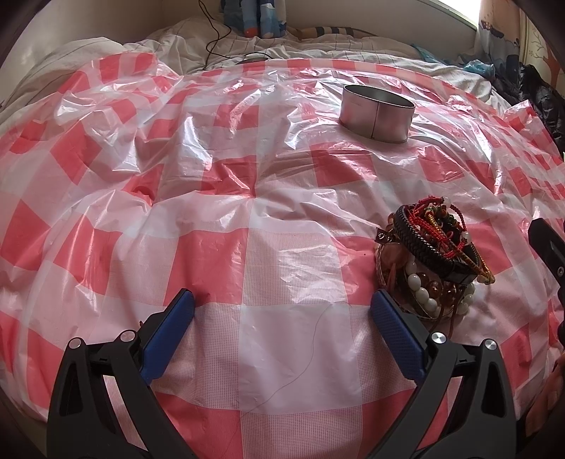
> Camera-wise, the spot at (x=172, y=76) or the spot at (x=273, y=134), which is closer? Use a full sentence.
Of the spot at (x=172, y=76) and the spot at (x=273, y=134), the shallower in depth is the spot at (x=273, y=134).
> Estimate how far from the lens the spot at (x=230, y=341) is. A rough figure will do. Use a full sentence.
The distance from the camera to the spot at (x=230, y=341) is 4 in.
> Tell me if the spot at (x=421, y=139) is nearer to the camera than 14 in.
Yes
> Say which is nearer to the lens: the spot at (x=241, y=334) or the spot at (x=418, y=334). Use a full sentence.
Between the spot at (x=241, y=334) and the spot at (x=418, y=334), the lens is nearest to the spot at (x=418, y=334).
